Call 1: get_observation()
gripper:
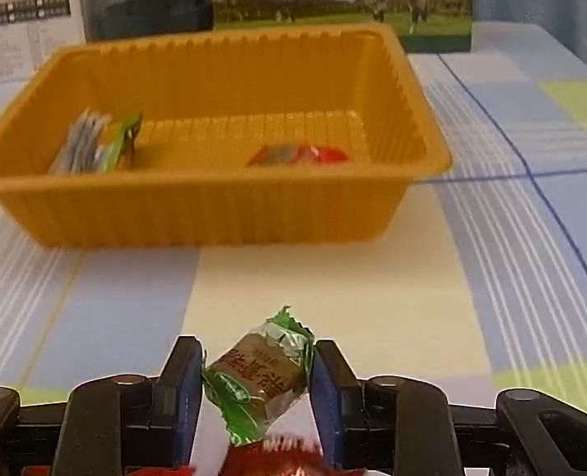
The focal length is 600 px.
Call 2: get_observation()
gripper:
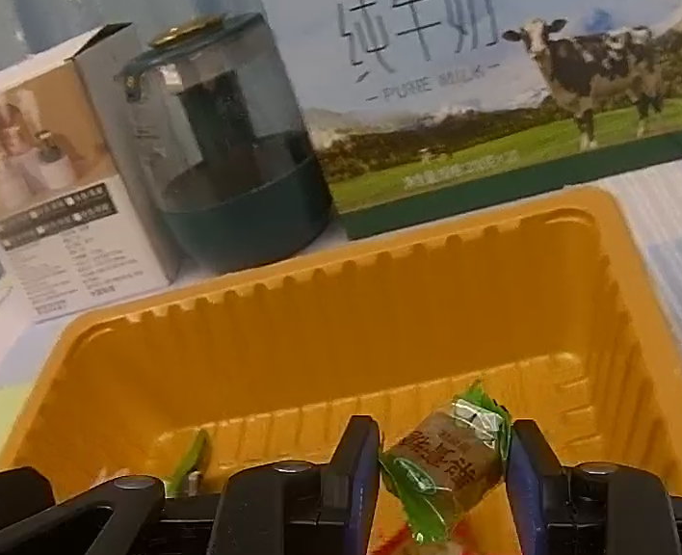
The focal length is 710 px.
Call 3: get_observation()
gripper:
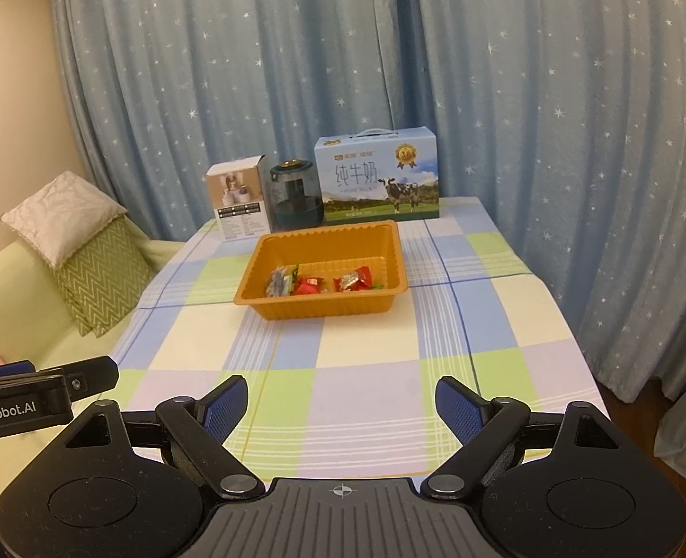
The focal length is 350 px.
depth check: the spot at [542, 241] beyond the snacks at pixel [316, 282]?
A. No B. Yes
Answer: B.
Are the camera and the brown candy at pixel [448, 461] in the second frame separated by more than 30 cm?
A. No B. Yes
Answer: A.
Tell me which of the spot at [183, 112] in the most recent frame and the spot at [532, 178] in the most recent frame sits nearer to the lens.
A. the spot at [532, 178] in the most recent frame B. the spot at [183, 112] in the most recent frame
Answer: A.
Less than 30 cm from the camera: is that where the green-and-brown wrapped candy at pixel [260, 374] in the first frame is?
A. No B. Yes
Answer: B.
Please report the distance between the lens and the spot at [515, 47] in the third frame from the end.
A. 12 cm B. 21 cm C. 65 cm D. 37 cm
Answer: C.
